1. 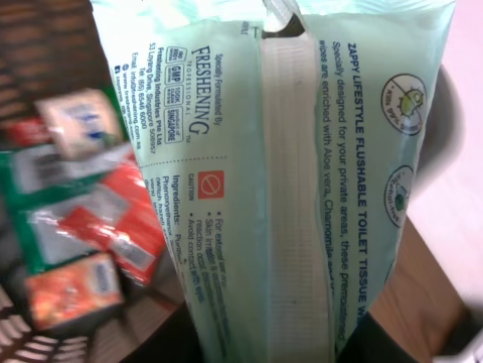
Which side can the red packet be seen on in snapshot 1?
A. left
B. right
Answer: A
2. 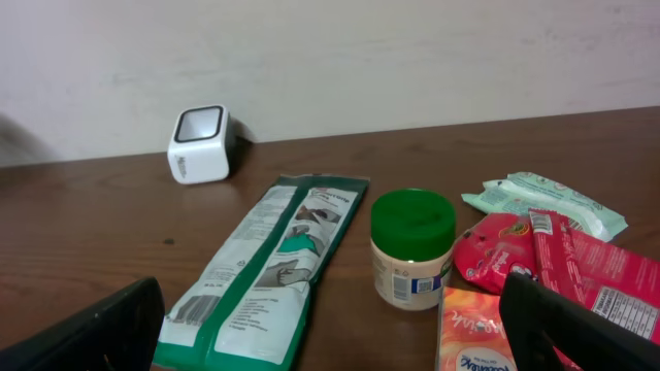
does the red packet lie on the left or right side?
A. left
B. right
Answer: B
